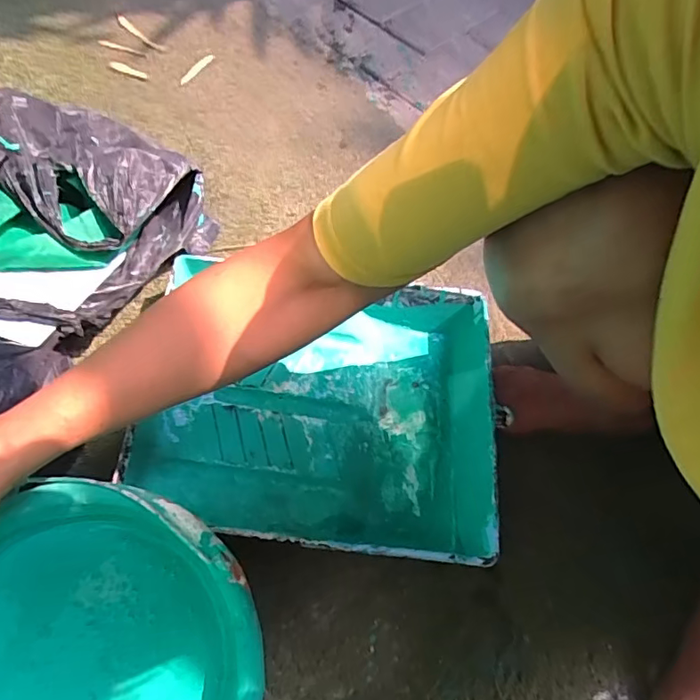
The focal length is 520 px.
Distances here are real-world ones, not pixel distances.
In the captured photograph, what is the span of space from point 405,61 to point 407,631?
0.871m

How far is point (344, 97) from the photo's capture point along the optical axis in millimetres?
840

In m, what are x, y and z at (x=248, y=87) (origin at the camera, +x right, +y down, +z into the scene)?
(-0.159, -0.394, 0.834)

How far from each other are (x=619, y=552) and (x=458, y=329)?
0.304 meters

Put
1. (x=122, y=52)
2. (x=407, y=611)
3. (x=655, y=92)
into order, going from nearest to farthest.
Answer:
(x=655, y=92), (x=407, y=611), (x=122, y=52)

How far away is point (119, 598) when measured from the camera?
1.122ft

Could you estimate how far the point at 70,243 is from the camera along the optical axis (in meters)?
0.544

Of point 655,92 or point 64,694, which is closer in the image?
point 655,92

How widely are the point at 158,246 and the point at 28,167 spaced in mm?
149

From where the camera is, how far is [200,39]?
0.880 meters

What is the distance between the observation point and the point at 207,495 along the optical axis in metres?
0.462

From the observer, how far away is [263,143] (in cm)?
78.6

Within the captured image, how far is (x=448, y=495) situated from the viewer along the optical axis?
524 millimetres

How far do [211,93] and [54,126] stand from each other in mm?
310

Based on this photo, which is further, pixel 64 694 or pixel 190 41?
pixel 190 41

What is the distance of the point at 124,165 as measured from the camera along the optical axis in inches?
22.87

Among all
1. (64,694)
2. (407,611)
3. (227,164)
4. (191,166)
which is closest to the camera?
(64,694)

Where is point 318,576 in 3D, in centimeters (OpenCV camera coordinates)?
(-3.2, 22.7, 49.2)

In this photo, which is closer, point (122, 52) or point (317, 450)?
point (317, 450)

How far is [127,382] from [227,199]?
0.465 metres

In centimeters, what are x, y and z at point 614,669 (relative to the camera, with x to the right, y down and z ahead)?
(24.4, 29.7, 46.7)

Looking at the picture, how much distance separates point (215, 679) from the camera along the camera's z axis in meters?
0.324

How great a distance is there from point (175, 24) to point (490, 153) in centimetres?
86.8
